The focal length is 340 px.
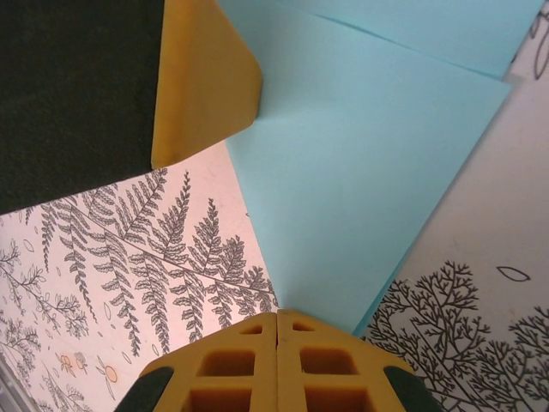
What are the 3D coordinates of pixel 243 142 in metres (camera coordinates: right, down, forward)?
(-0.009, -0.018, 0.098)

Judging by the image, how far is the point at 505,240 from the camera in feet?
0.226

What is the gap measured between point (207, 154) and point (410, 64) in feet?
0.205

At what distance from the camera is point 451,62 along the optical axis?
6.8 cm

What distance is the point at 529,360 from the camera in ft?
0.231

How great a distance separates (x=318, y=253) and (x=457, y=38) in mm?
58

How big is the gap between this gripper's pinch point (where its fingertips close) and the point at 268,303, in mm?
11

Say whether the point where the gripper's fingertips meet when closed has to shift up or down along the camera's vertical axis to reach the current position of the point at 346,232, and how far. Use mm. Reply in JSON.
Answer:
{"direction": "up", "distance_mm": 27}

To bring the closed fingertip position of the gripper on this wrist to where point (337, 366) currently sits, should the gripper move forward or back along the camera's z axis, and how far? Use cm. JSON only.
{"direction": "back", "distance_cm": 2.0}

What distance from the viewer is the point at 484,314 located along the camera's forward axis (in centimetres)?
7.3

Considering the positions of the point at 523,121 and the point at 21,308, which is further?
the point at 21,308

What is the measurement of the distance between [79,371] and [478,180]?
0.665 feet

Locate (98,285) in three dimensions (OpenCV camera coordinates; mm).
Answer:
(-80, 36, 152)

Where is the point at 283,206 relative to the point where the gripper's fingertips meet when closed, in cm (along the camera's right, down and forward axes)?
(0.2, -3.4, 0.1)

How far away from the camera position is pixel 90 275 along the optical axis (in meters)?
0.154

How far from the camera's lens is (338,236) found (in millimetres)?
88

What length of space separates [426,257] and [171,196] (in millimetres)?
83

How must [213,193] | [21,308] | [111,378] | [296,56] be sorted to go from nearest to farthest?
[296,56], [213,193], [111,378], [21,308]

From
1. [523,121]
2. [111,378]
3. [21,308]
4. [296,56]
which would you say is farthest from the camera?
[21,308]

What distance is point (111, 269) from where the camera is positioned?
0.475ft

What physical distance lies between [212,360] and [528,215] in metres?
0.071

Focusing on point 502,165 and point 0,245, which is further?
point 0,245

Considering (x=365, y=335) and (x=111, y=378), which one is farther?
(x=111, y=378)

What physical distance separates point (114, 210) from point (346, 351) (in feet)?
0.352

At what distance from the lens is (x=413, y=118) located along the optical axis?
0.074 metres

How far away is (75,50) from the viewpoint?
2.01 inches

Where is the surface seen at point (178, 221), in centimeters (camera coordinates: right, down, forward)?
(-3.4, 0.6, 11.8)
